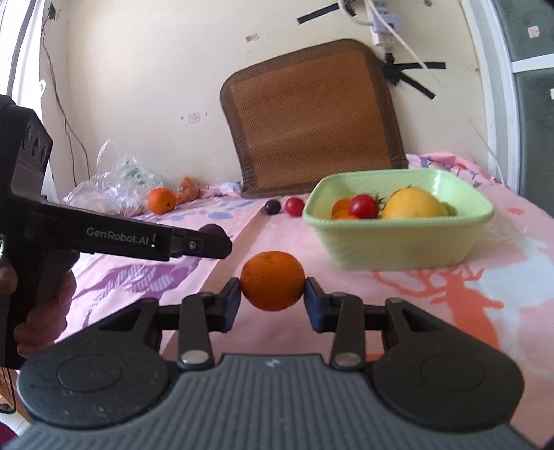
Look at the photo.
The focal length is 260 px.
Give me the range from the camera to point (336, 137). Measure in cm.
53.8cm
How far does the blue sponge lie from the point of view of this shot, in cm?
not visible
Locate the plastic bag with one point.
(110, 187)
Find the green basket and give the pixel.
(398, 249)
